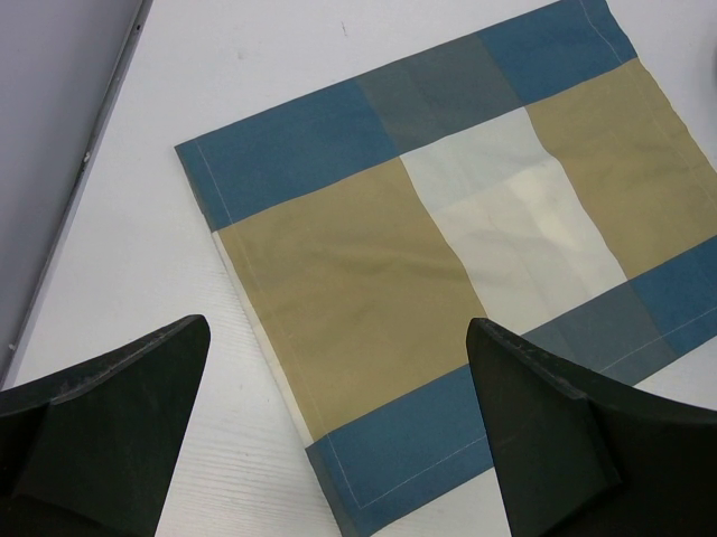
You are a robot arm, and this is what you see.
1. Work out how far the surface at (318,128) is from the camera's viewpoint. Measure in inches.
The depth is 16.0 in.
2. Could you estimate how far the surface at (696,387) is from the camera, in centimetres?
37.7 cm.
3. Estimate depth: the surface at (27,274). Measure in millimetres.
About 377 mm from the camera.
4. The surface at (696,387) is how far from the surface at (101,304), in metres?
Approximately 0.515 m.
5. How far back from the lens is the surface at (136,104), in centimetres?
Its depth is about 40.5 cm.
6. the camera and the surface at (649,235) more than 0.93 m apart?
no
